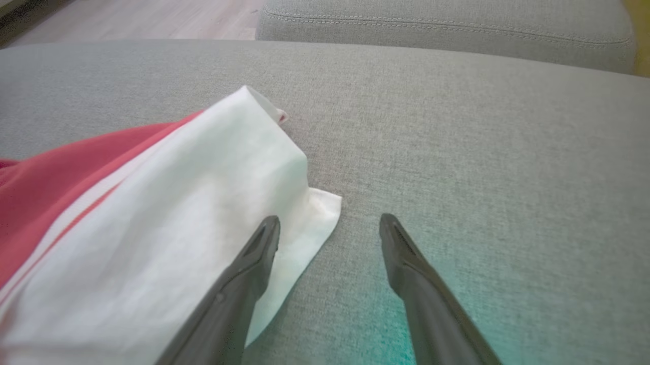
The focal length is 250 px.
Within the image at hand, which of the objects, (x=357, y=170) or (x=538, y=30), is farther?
(x=538, y=30)

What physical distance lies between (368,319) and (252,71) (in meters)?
0.210

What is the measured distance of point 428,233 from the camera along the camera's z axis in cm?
12.0

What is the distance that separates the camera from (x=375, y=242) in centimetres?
12.0

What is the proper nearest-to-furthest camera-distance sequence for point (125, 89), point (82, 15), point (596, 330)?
1. point (596, 330)
2. point (125, 89)
3. point (82, 15)

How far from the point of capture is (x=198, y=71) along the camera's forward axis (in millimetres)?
221

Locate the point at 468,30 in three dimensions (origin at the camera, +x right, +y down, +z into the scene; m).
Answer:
(0.182, -0.221, 0.310)

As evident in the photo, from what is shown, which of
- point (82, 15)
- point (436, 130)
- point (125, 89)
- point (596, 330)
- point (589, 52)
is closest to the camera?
point (596, 330)

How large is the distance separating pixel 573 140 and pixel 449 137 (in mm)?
75

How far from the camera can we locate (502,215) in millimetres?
123

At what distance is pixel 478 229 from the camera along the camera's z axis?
0.393 ft

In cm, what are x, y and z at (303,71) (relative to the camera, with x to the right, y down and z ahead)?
(-1.8, -10.9, 20.6)

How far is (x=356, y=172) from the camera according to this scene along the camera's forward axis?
5.59 inches

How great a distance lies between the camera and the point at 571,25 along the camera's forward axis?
285mm

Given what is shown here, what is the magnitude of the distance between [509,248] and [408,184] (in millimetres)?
55

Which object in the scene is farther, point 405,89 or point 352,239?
point 405,89

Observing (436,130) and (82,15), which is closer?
(436,130)

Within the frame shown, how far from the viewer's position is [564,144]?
0.144 meters

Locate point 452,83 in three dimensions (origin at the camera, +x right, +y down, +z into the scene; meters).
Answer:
(0.094, -0.088, 0.182)

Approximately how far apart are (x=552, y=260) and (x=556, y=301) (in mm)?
18

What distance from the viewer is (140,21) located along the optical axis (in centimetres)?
119.3

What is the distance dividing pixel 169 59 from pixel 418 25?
303 millimetres

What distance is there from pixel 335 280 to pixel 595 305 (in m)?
0.110
